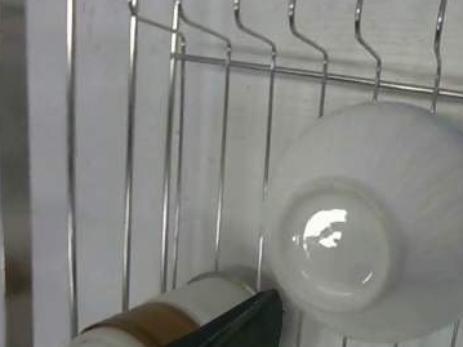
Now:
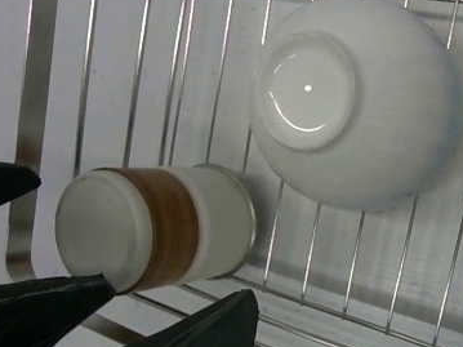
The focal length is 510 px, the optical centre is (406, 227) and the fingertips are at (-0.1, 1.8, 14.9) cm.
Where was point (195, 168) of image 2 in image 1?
[198, 280]
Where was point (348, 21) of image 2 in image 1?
[379, 157]
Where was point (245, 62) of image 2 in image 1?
[247, 148]
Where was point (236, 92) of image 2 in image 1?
[241, 181]
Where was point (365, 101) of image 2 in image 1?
[406, 261]
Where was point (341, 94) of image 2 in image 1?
[378, 256]
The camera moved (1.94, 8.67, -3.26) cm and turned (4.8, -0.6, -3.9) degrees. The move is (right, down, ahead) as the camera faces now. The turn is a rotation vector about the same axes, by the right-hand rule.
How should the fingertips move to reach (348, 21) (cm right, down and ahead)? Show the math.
Same point in image 1: (379, 157)
Lens distortion: small
Without the rotation = (379, 157) rotated by (-4.8, 0.6, 3.9) degrees = (388, 199)
Shift in y = 199 - 21 = 178 px
Pixels from centre = 199 - 227 = -28 px
Depth = (focal length * move down - pixels from centre * move ahead) / shift = (510 * 8.67 - (-28) * (-3.26)) / 178 = (4421.7 - 91.28) / 178 = 4330.42 / 178 = 24.3 cm
Right of the camera = (x - centre x) * depth / focal length = (348 - 406) * 24.3 / 510 = -2.8 cm
Down from the camera = (y - centre y) * depth / focal length = (21 - 227) * 24.3 / 510 = -9.8 cm
From the fingertips = (right, down, depth) - fingertips = (-2.8, -9.8, 24.3) - (-0.1, 1.8, 14.9) = (-2.7, -11.6, 9.4) cm
Would the fingertips close on that exact spot? no
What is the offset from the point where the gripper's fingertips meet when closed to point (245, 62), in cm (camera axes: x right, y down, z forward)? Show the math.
Same point in image 1: (247, 148)
Lens distortion: small
Without the rotation = (247, 148) rotated by (-4.8, 0.6, 3.9) degrees = (259, 181)
Shift in y = 181 - 62 = 119 px
Pixels from centre = 181 - 227 = -46 px
Depth = (focal length * move down - pixels from centre * move ahead) / shift = (510 * 8.67 - (-46) * (-3.26)) / 119 = (4421.7 - 149.96) / 119 = 4271.74 / 119 = 35.9 cm
Right of the camera = (x - centre x) * depth / focal length = (245 - 406) * 35.9 / 510 = -11.3 cm
Down from the camera = (y - centre y) * depth / focal length = (62 - 227) * 35.9 / 510 = -11.6 cm
From the fingertips = (right, down, depth) - fingertips = (-11.3, -11.6, 35.9) - (-0.1, 1.8, 14.9) = (-11.2, -13.4, 21.0) cm
Would the fingertips close on that exact spot? no
